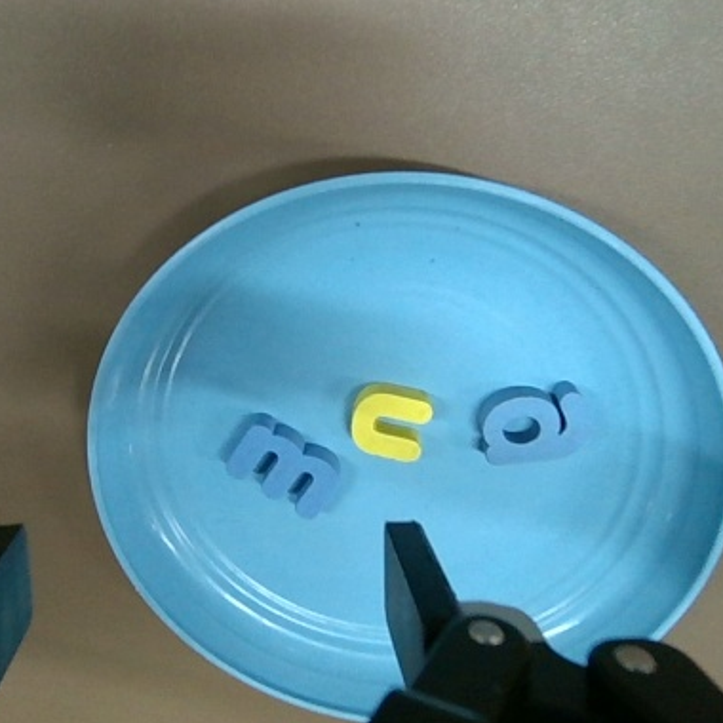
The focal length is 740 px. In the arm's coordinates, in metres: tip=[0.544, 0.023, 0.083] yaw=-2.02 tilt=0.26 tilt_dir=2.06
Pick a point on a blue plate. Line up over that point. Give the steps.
Blue plate: pixel (461, 290)
Where the gripper would land: (259, 375)
Offset right in the picture ≈ 0.062 m
Offset up in the picture ≈ 0.032 m
Picture right, in the arm's axes = (cos(yaw), sin(yaw)) = (cos(-2.02), sin(-2.02)) = (-0.434, -0.901)
Picture up, in the arm's axes = (-sin(yaw), cos(yaw)) = (0.901, -0.434)
Move = offset right × picture right + offset up × picture up = 0.062 × (-0.434, -0.901) + 0.032 × (0.901, -0.434) = (0.002, -0.070) m
New position = tip + move = (0.544, 0.023) + (0.002, -0.070) = (0.546, -0.047) m
Length of the move = √(0.002² + (-0.070)²) = 0.070 m
Lined up already (within 0.02 m)? 0.070 ≥ 0.02, so no
